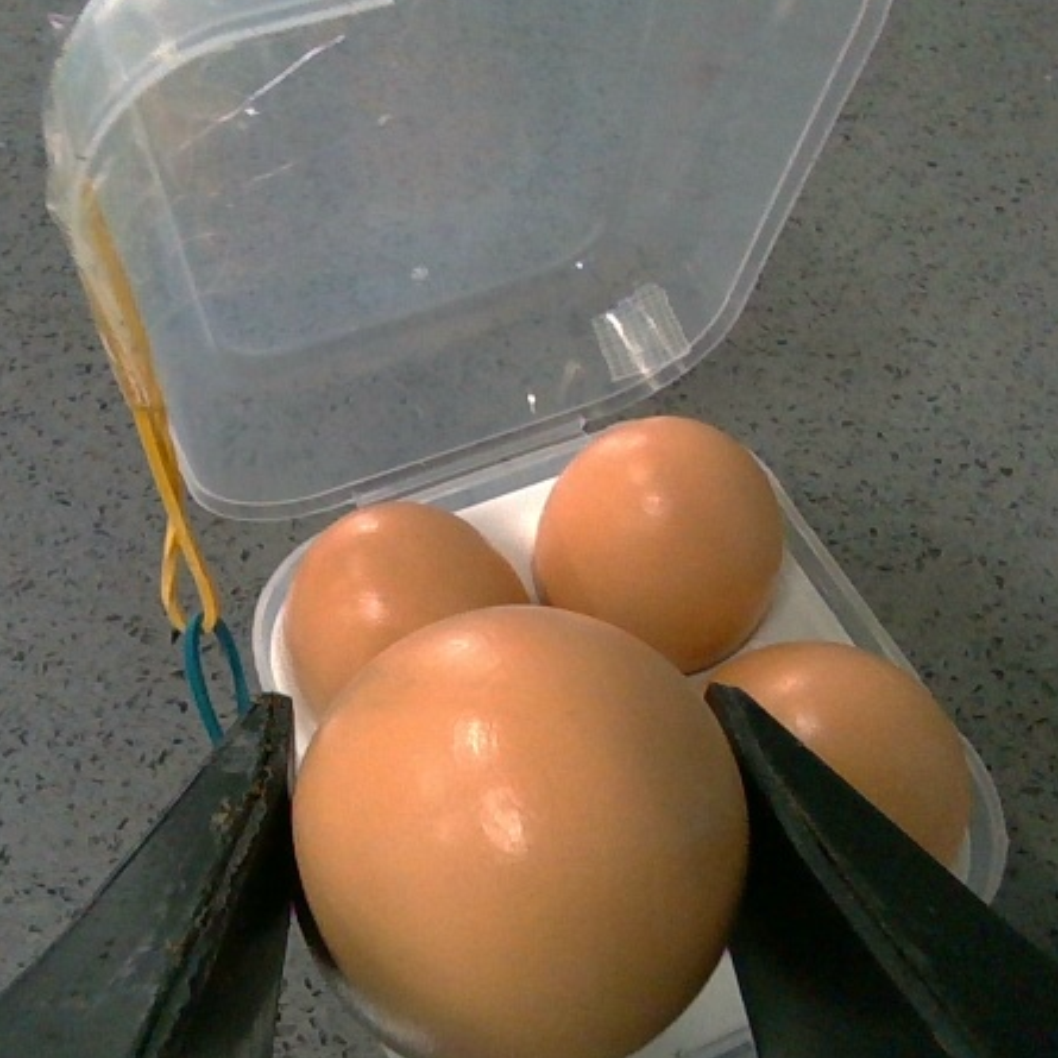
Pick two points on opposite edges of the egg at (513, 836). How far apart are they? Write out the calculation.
True span ~ 3.8 cm
Opposite edges: (293, 836), (747, 836)
Apparent span = 747 - 293 = 454 px
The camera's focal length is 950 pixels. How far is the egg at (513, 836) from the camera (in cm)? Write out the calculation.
Distance from the camera = focal length * true span / apparent span = 950 * 3.8 / 454 = 8.0 cm
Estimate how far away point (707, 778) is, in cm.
8.0
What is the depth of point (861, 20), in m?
0.112
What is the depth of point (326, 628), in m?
0.143
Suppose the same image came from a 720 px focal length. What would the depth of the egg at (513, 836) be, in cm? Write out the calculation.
Distance from the camera = focal length * true span / apparent span = 720 * 3.8 / 454 = 6.0 cm
